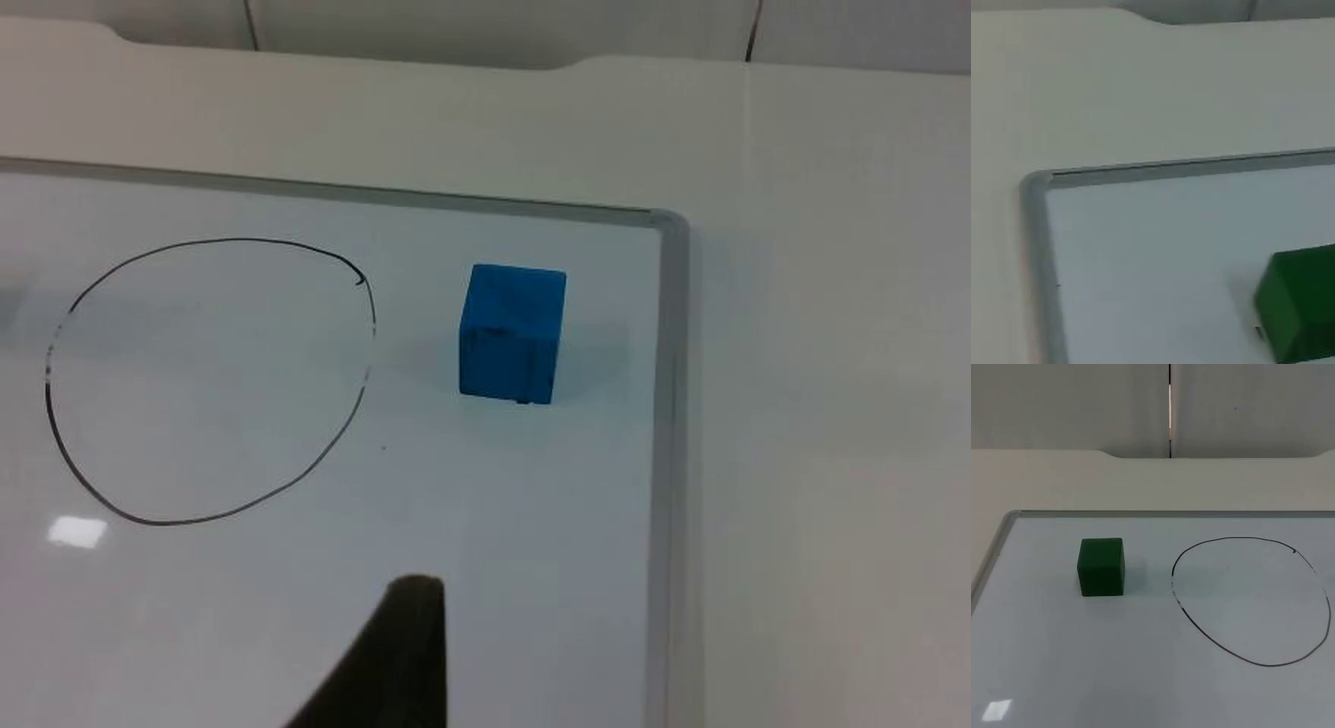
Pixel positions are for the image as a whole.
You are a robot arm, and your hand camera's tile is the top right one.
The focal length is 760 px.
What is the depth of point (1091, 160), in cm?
55.6
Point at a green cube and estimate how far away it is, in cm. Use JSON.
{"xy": [1317, 303], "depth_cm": 42.6}
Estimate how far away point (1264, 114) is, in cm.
60.7
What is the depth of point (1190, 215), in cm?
52.8
